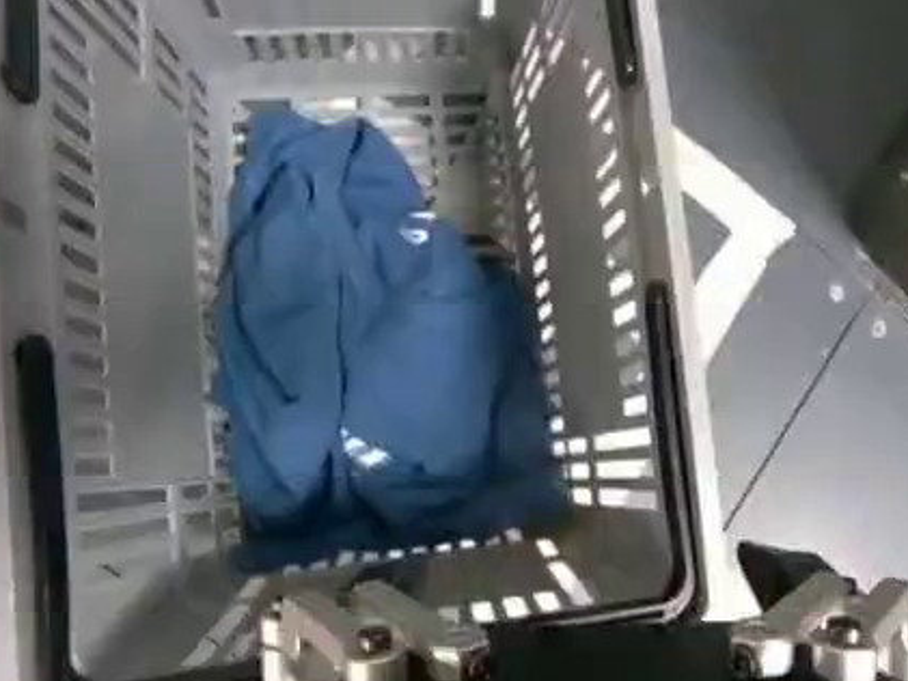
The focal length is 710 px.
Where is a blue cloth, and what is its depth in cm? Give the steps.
Pixel: (376, 337)
Endpoints: (217, 345), (526, 296)
Apparent span = √((526 − 217)² + (345 − 296)²) = 313 px
Real span ≈ 21.8 cm
Depth = focal length × real span / apparent span = 710 × 21.8 / 313 = 49.5 cm
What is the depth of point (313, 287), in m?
0.495
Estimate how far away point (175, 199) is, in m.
0.479
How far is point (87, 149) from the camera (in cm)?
37.1
